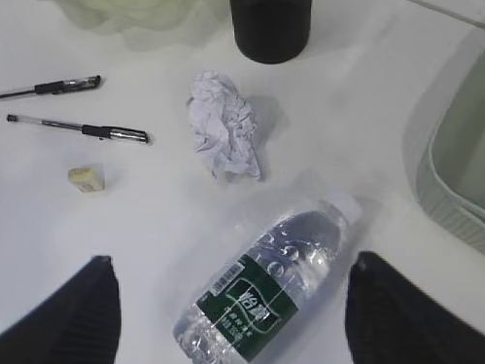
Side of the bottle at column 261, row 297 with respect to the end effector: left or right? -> right
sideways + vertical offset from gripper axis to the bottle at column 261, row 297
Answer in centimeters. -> right by 2.7, down by 15.8
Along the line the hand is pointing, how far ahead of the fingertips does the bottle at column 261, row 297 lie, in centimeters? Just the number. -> 17.9
